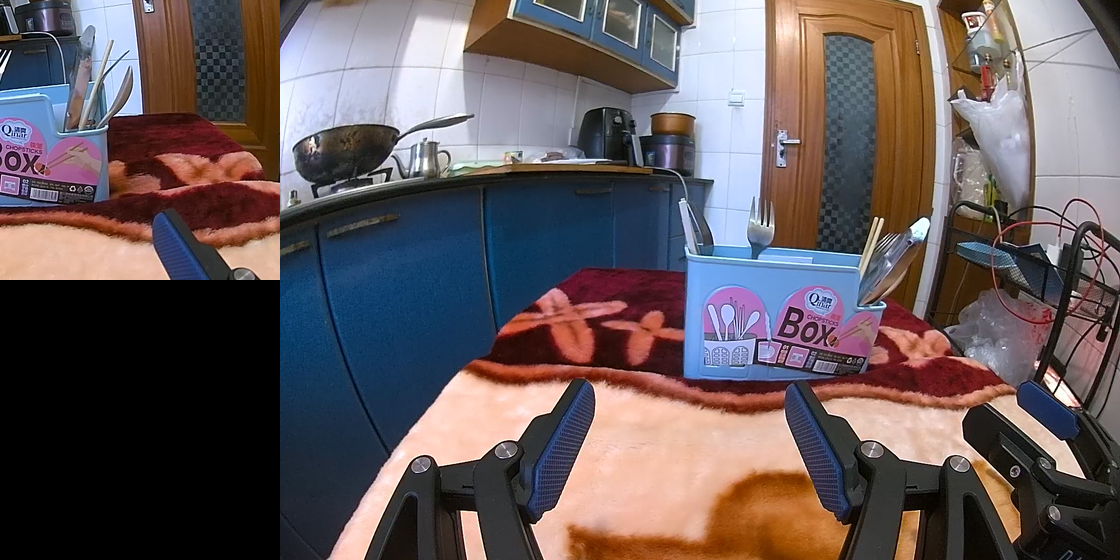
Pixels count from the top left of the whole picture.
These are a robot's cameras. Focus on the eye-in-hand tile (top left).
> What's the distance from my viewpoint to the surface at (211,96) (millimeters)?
1468 mm
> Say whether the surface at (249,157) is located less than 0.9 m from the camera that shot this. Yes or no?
yes
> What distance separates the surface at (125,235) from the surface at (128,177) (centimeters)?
11.6 cm
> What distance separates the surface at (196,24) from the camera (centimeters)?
137.5 cm
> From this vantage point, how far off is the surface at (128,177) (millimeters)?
341 mm
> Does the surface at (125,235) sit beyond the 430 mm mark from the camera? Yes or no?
no
